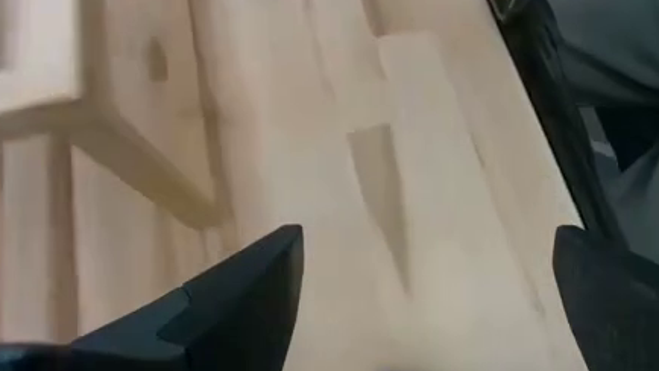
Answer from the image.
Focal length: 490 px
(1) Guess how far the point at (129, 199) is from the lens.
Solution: about 13.3 in
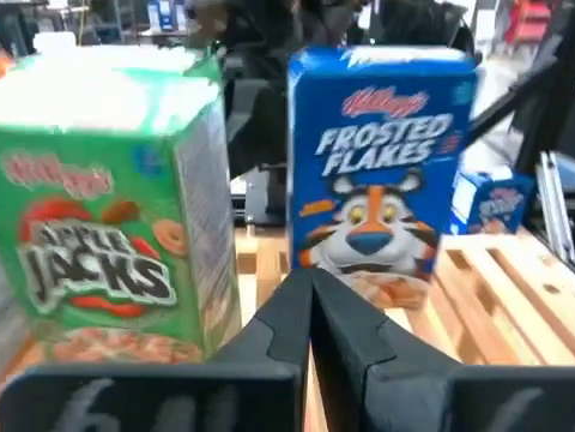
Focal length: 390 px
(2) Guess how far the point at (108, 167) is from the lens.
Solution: about 3.9 in
